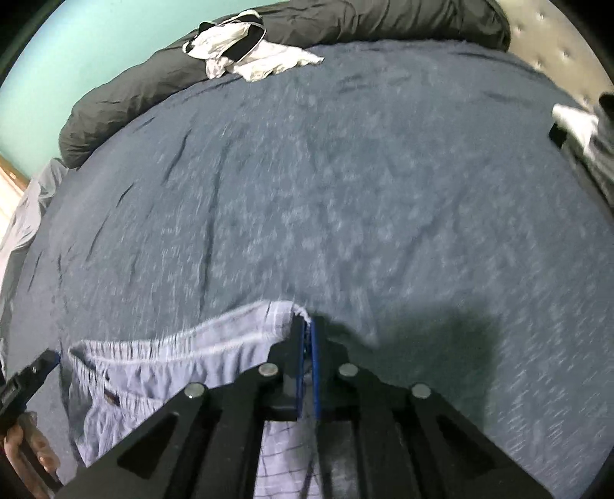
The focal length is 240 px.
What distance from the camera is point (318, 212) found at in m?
0.222

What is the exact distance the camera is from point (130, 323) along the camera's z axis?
0.212 metres

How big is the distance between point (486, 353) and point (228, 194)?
0.303m

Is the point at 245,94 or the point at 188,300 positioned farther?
the point at 245,94

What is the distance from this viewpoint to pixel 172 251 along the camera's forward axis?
0.243 metres

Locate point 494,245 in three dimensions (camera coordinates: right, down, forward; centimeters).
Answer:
(17.2, -1.6, 16.5)

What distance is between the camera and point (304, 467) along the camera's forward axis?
114 millimetres

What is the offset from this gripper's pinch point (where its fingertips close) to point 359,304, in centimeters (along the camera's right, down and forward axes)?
(4.0, -0.5, 4.7)

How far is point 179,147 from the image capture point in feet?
1.158

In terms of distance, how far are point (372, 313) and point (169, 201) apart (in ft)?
0.968

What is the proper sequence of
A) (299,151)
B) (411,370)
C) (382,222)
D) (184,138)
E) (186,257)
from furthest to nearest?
1. (184,138)
2. (299,151)
3. (186,257)
4. (382,222)
5. (411,370)

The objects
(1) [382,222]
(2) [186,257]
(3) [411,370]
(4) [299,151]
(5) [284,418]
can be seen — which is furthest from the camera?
(4) [299,151]

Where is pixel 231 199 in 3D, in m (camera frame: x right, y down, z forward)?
(-0.085, -0.073, 0.256)

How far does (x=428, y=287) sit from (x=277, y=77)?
52.9 cm

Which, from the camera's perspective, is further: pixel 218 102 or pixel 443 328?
pixel 218 102

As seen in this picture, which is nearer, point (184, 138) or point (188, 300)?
point (188, 300)

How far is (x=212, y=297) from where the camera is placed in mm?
205

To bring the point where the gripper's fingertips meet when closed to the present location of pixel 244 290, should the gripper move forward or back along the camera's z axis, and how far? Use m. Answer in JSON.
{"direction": "forward", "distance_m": 0.072}

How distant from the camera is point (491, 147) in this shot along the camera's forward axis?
211 millimetres

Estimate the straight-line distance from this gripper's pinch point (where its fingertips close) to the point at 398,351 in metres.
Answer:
0.075

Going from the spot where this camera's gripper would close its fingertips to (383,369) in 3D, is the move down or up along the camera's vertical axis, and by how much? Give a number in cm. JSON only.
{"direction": "down", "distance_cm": 3.9}

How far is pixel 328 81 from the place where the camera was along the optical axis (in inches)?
13.96

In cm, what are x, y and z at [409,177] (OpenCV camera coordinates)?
(10.7, -8.8, 21.7)

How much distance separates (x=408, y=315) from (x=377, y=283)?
35 millimetres

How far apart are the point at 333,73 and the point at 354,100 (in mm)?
154

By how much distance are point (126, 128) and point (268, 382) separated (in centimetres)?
91.2

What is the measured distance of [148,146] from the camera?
0.401 m
